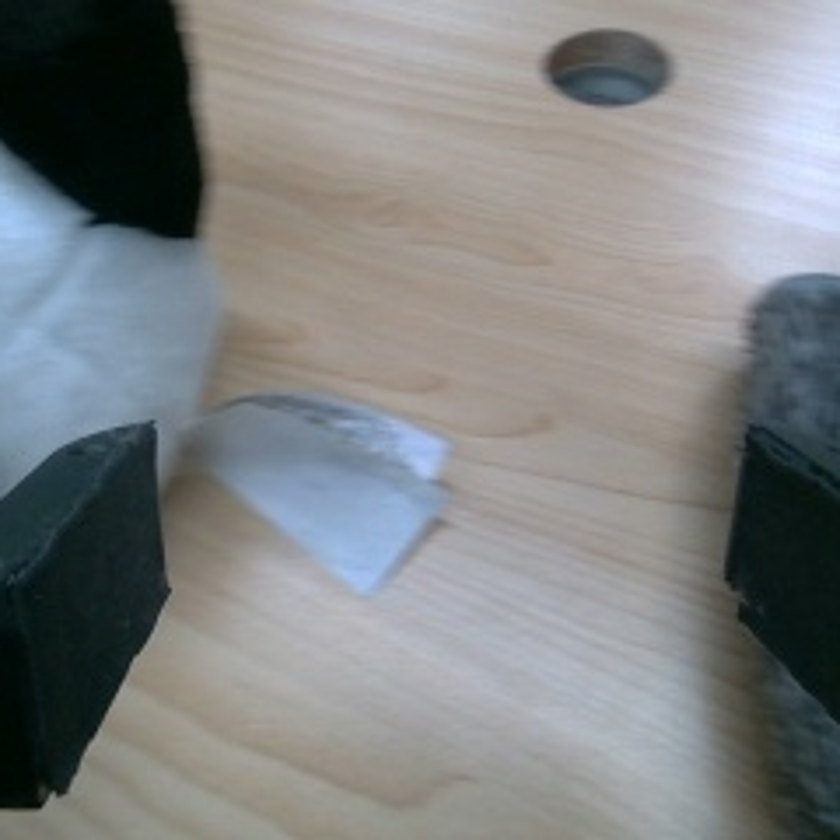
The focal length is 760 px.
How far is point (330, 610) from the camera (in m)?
0.196
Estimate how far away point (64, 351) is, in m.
0.164
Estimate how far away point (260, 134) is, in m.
0.297
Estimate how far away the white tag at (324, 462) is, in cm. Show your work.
Physical size ≈ 4.4 cm
Edges: (275, 524), (370, 407)
Size in the image = √((370 − 275)² + (524 − 407)²) = 151 px
Distance = focal length × physical size / size in the image = 760 × 4.4 / 151 = 22.1 cm
